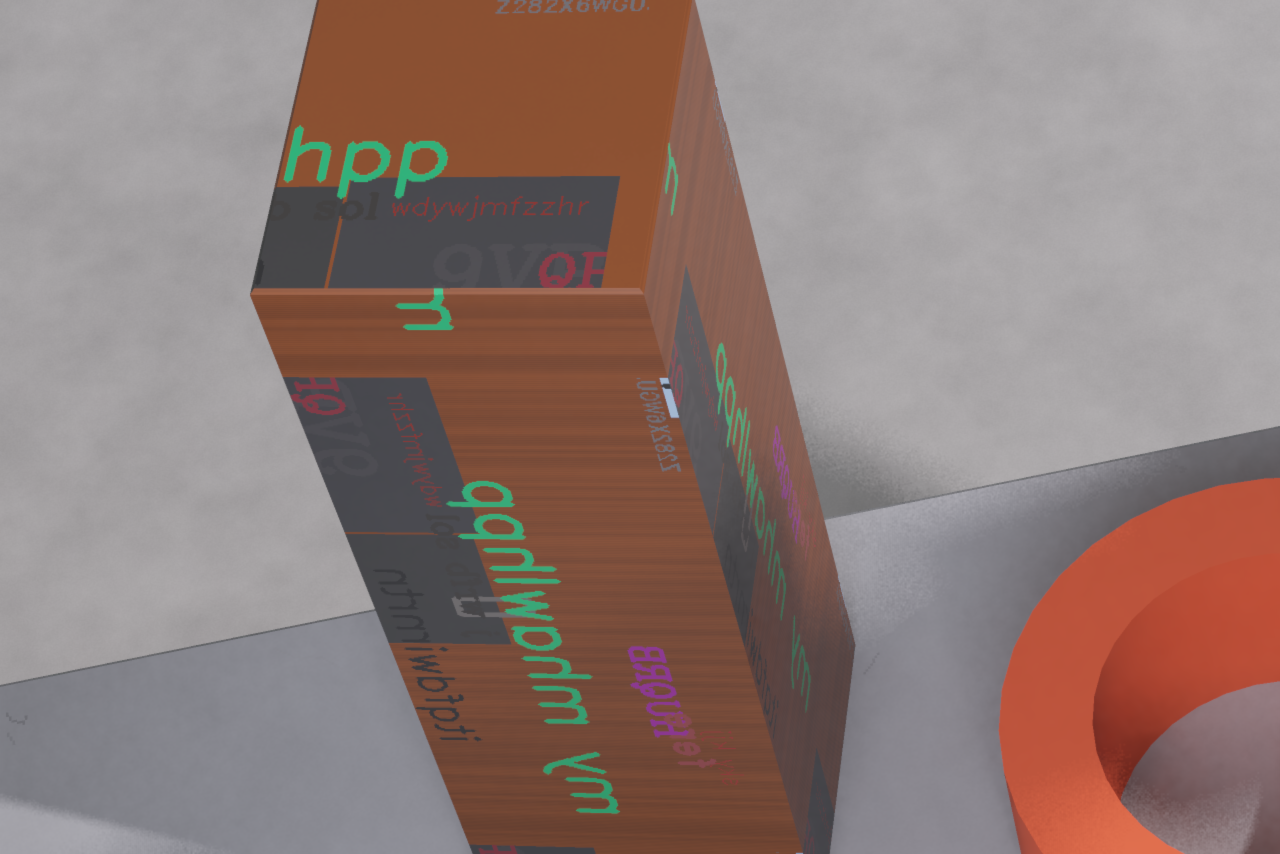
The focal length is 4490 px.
The camera is separated from the surface at x=762, y=647 by 876 mm.
From the viewpoint of this photo, the surface at x=549, y=351 is 787 mm away.
Judging by eye, the surface at x=1010, y=187 is 2056 mm from the camera.
Along the camera's viewing axis, the surface at x=1041, y=163 is 2061 mm out.
